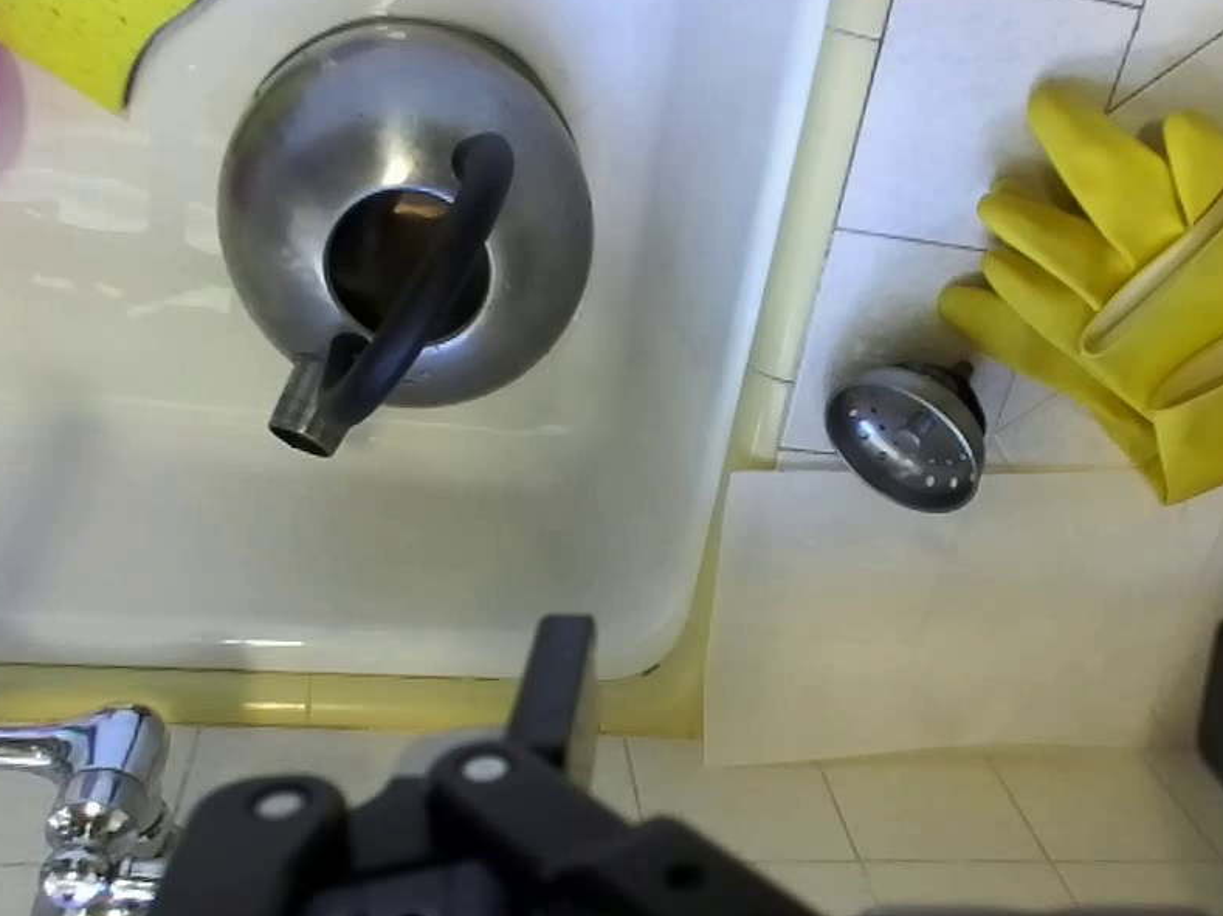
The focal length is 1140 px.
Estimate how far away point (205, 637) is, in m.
0.582
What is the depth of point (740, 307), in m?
0.545
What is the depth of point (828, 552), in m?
0.592
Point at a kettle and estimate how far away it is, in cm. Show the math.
Pixel: (378, 143)
Endpoints: (228, 270), (580, 165)
Apparent size = √((580 − 228)² + (270 − 165)²) = 367 px
Actual size ≈ 18.1 cm
Depth = focal length × actual size / apparent size = 1140 × 18.1 / 367 = 56.2 cm
